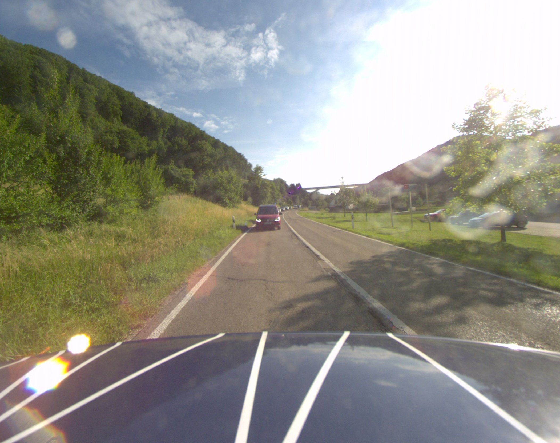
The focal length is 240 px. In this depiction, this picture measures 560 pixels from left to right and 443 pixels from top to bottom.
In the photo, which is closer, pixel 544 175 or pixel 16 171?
pixel 16 171

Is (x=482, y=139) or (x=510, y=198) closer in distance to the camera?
(x=482, y=139)

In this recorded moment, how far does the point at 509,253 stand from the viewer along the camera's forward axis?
9.33m

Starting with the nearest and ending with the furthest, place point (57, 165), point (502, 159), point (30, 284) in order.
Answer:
1. point (30, 284)
2. point (57, 165)
3. point (502, 159)

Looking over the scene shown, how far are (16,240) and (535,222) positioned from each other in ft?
132

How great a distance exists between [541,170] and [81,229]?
1926 centimetres

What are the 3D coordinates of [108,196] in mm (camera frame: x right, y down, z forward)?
(-7526, -1087, 10053)

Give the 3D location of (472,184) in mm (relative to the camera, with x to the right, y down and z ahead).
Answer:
(9236, -1796, 12294)

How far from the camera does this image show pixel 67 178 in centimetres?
780

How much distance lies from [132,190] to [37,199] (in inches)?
274

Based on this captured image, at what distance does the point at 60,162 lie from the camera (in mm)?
7776

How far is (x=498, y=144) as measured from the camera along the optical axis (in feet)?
37.1

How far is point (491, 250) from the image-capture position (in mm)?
9846

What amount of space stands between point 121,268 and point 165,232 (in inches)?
168

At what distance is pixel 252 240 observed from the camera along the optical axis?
12482 millimetres

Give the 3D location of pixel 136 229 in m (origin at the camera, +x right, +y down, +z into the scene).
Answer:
(-6.65, 0.38, 10.79)

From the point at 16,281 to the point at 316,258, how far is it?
6852 mm

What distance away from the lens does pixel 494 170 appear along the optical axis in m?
11.6

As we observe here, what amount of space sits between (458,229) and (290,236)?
58.7 ft

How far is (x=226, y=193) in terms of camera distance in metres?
34.0

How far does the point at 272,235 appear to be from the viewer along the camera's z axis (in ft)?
47.2

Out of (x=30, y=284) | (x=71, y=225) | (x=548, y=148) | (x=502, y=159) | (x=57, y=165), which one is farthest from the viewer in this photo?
(x=502, y=159)

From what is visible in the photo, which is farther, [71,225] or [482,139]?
[482,139]
